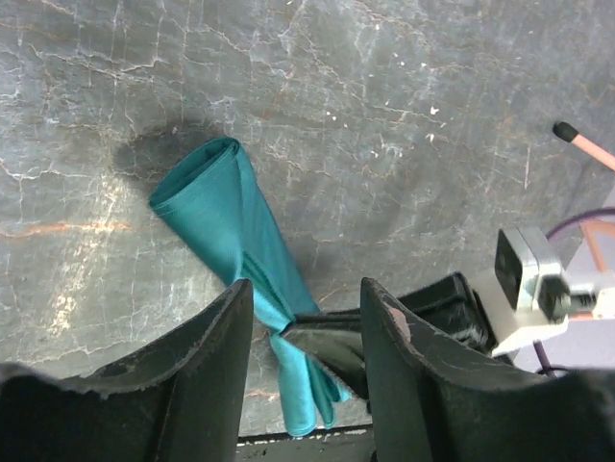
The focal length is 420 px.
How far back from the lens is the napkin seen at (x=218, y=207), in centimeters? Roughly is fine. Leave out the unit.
23
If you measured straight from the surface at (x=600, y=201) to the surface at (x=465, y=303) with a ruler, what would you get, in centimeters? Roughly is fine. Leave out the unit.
68
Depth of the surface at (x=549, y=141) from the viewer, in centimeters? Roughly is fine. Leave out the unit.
54
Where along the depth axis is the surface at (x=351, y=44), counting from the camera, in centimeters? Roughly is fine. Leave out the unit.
29
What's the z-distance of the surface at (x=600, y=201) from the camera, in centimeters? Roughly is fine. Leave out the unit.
77
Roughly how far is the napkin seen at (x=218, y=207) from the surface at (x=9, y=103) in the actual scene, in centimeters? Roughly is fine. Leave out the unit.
11
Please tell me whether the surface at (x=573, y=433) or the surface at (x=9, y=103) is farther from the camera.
surface at (x=9, y=103)
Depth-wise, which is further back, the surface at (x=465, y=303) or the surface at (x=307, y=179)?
surface at (x=307, y=179)
